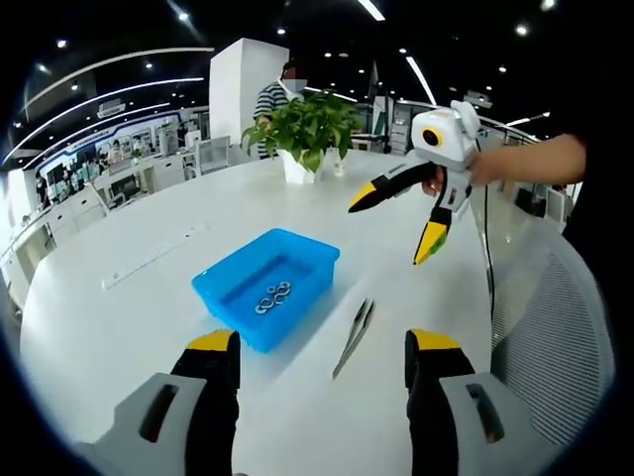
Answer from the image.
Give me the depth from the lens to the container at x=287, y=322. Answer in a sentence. That's 0.219 m.
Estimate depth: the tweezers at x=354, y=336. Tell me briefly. 0.223 m.
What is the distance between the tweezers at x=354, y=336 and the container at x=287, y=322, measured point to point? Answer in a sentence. It comes to 0.079 m.
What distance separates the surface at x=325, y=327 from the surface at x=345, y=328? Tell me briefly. Best guess: 0.024 m.
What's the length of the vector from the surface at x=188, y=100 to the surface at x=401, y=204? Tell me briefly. About 6.248 m.
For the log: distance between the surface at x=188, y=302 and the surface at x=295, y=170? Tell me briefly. Just about 0.588 m.
